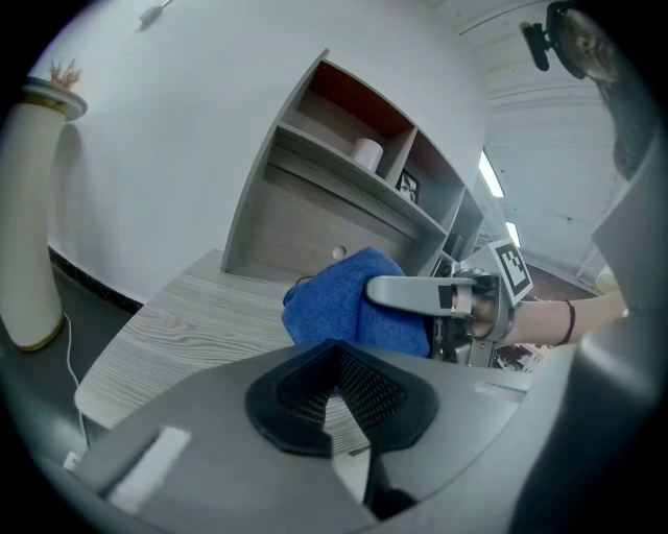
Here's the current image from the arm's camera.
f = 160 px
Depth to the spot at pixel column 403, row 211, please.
492 mm
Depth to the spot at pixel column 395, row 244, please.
606 mm
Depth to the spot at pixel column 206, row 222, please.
373 mm
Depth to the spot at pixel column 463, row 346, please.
122 mm
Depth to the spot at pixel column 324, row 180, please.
425 mm
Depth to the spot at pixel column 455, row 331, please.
138 mm
